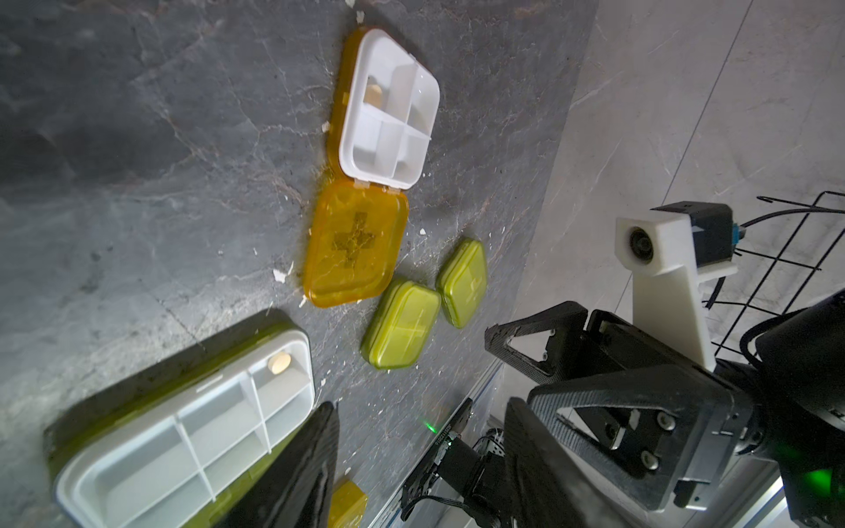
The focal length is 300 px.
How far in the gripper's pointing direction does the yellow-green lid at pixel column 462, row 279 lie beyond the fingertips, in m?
0.197

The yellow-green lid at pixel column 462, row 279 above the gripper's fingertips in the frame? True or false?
true

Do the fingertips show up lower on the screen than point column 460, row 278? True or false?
true

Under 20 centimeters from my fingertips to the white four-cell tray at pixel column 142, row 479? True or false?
true

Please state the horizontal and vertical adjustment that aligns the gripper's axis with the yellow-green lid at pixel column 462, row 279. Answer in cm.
right by 4.2, down by 7.2

